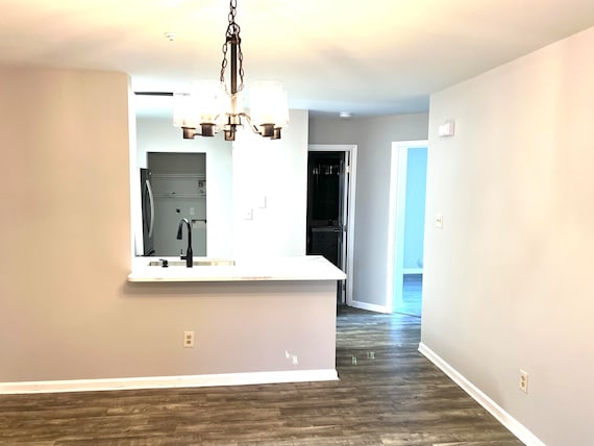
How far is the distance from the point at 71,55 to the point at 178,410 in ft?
7.65

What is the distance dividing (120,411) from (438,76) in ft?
10.3

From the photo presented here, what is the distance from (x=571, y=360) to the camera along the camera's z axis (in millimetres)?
2424

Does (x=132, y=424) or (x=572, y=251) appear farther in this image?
(x=132, y=424)

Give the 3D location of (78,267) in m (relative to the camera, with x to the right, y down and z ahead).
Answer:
(-1.55, 0.31, 3.27)

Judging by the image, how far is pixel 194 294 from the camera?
3.42 m

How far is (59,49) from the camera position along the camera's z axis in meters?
2.62

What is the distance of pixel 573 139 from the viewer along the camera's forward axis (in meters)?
2.42

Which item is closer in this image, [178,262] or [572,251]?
[572,251]

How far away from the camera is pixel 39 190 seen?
317 centimetres

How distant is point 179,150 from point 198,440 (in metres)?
3.75

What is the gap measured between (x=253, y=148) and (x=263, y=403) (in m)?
2.58

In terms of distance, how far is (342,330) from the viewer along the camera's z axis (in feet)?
15.9

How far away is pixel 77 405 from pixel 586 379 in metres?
3.02

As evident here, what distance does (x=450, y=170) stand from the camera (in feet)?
12.2

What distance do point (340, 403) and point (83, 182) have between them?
234 cm

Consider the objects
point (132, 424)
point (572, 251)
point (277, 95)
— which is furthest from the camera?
point (132, 424)

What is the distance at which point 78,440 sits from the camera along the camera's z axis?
268 cm

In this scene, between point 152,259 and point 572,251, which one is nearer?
point 572,251

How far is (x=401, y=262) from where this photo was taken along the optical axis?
5.64m

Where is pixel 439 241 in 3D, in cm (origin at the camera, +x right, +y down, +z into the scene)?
(118, 15, 391)

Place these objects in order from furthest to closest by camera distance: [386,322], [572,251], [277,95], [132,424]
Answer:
[386,322]
[132,424]
[572,251]
[277,95]

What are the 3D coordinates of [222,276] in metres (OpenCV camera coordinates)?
(-0.53, 0.38, 3.33)
